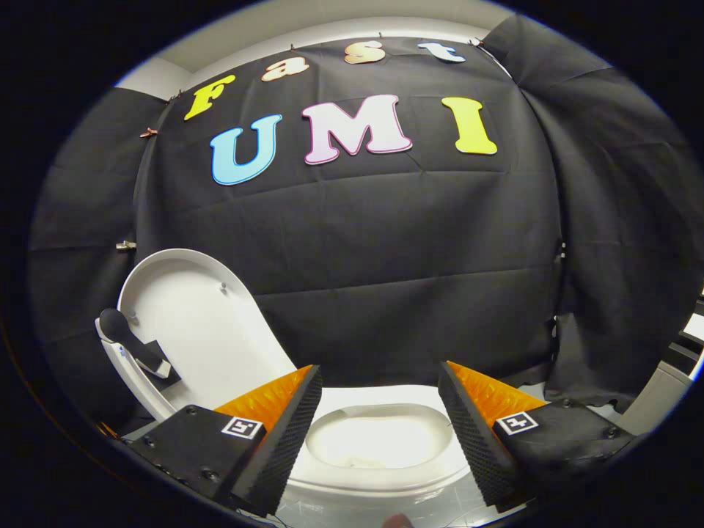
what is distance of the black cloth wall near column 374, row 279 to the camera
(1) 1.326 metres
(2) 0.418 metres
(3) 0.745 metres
3
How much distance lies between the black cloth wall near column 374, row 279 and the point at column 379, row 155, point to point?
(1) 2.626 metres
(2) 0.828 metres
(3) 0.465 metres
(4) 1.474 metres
3
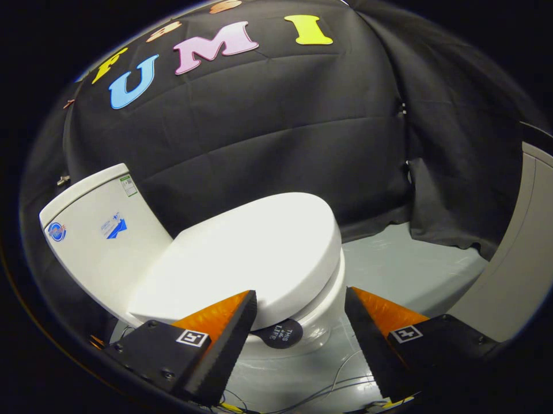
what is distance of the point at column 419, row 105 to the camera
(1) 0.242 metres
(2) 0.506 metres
2
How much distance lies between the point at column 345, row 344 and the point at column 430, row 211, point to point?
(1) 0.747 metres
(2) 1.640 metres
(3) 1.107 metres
1
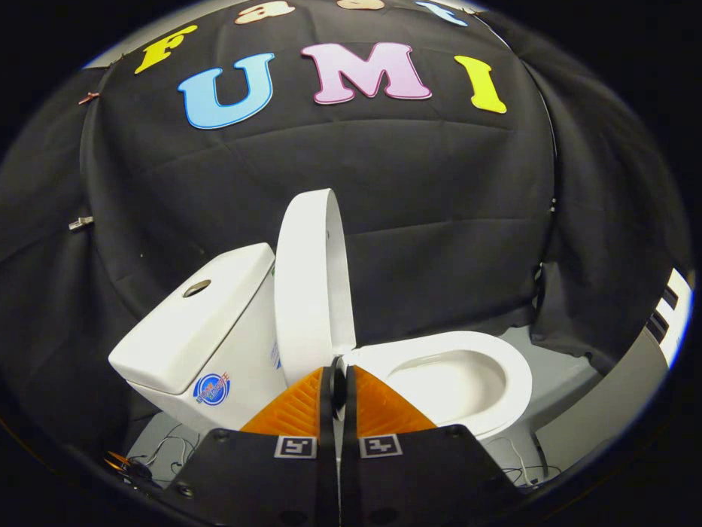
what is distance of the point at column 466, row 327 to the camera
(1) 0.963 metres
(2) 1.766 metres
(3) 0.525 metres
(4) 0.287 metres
1
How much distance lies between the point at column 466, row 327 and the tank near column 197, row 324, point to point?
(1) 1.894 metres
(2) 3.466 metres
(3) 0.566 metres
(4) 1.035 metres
4
